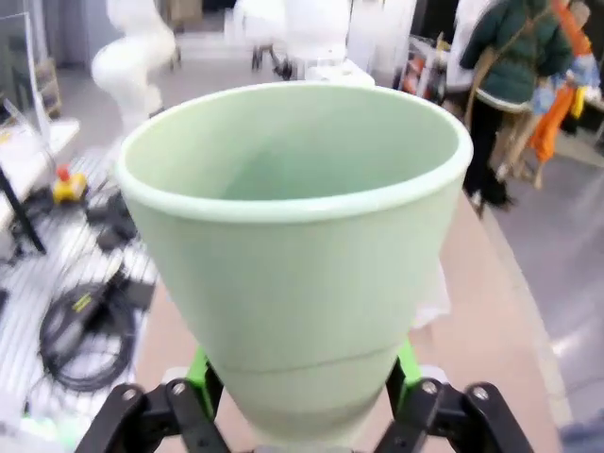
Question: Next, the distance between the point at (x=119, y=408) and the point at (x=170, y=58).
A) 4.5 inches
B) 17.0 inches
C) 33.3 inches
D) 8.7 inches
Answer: C

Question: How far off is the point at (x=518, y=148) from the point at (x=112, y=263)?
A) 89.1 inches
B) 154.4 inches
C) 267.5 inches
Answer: A

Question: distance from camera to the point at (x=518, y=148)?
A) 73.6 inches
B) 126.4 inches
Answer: A

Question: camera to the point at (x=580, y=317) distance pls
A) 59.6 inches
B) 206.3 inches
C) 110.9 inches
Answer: A

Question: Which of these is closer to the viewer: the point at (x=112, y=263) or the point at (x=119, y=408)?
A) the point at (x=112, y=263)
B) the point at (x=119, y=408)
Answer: B

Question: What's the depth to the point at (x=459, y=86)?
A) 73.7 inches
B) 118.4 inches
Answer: A

